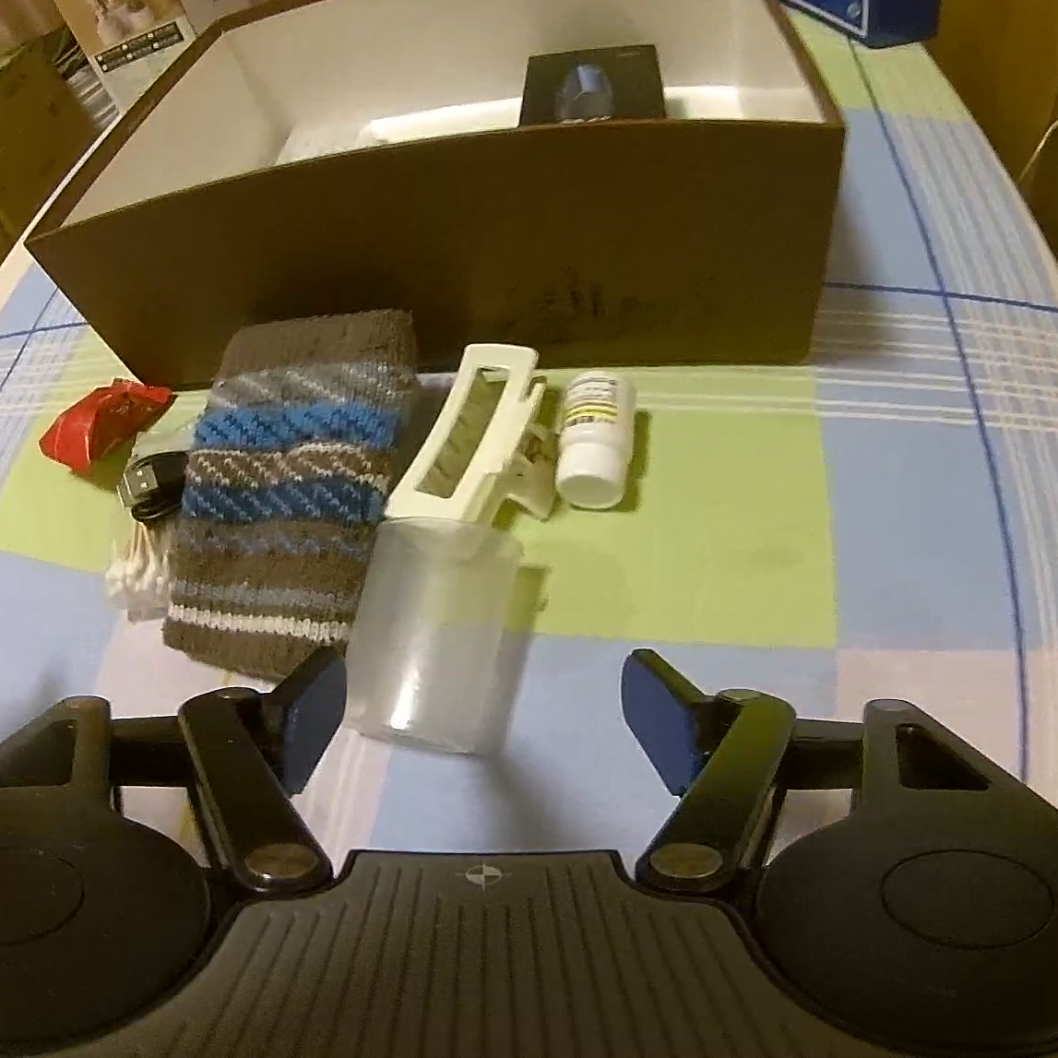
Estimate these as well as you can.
- The small white bottle width? (Unit: m) Round it. Reply in plain English.
- The width across the small white bottle works out to 0.03 m.
- From end to end, how long is the small white bottle? (Unit: m) Round it. Reply in plain English.
- At full length, the small white bottle measures close to 0.05 m.
- How far back from the lens is the small white bottle? (Unit: m) Round it. Reply in plain English.
- Relative to the camera, the small white bottle sits at a depth of 0.25 m.
